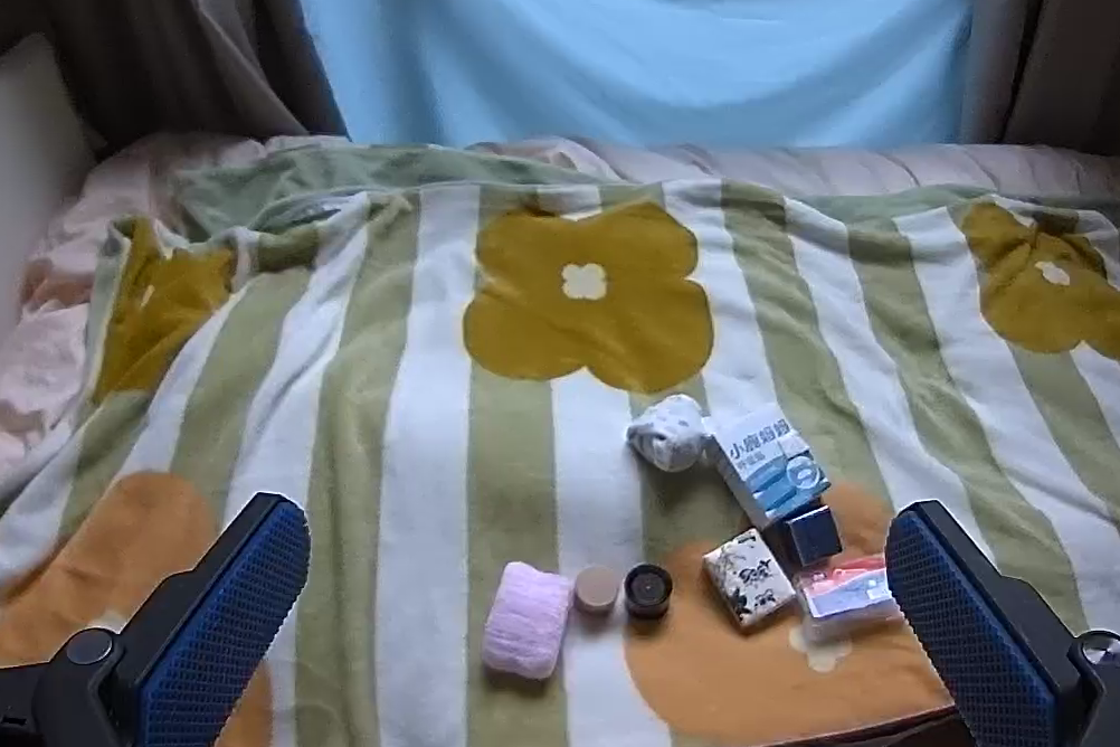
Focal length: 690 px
Q: If air were blown at the red label located at x=842, y=598 from the photo's middle outward, which way would the red label located at x=842, y=598 be pushed, left or right?
A: right
Q: Splitting the picture with one vertical line so the black round jar located at x=646, y=593 and the red label located at x=842, y=598 land on different sides, which side gets the red label located at x=842, y=598: right or left?
A: right
Q: Swinging the camera right or left would put the blue-white carton located at x=763, y=464 farther from the centre of view. Which is it?
A: left
Q: If we cropped this photo down to only its right half, would the part of the dark blue box located at x=808, y=531 still be in it?
A: yes
Q: If you stood in front of the camera, facing it, which way, right or left, would you turn your head to look straight at the patterned tissue pack located at x=747, y=582?
A: left
